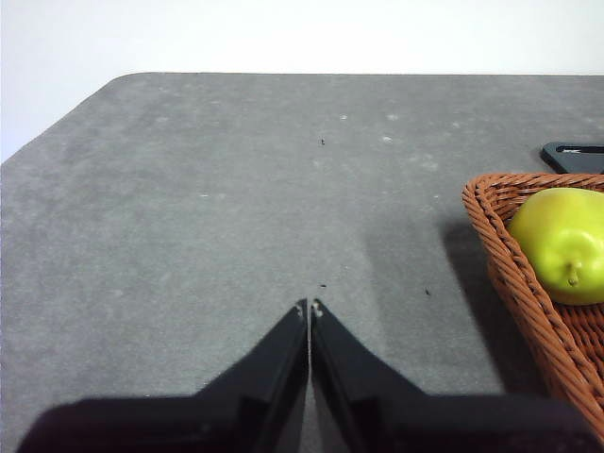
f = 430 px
The spot at pixel (360, 395) closer than the spot at pixel (36, 125)? Answer: yes
The spot at pixel (200, 55) closer than the spot at pixel (494, 109)? Answer: no
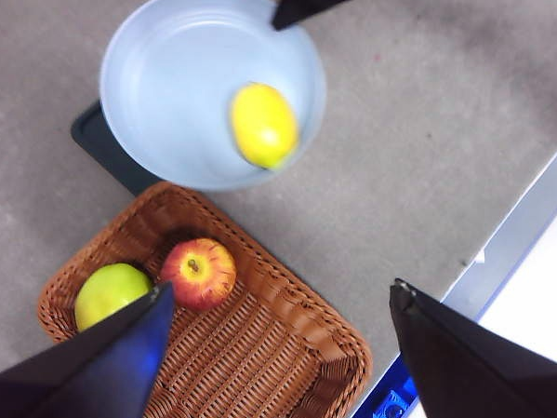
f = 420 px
The spot at pixel (86, 396) closer than the spot at pixel (506, 155)? Answer: yes
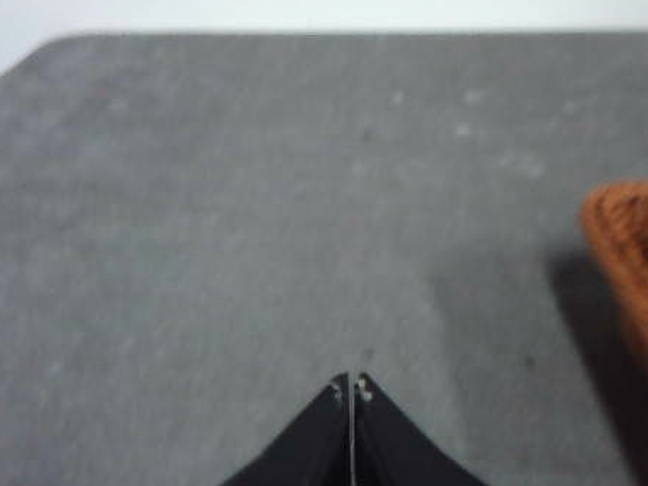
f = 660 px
The spot at pixel (187, 348) closer than the spot at pixel (513, 45)? Answer: yes
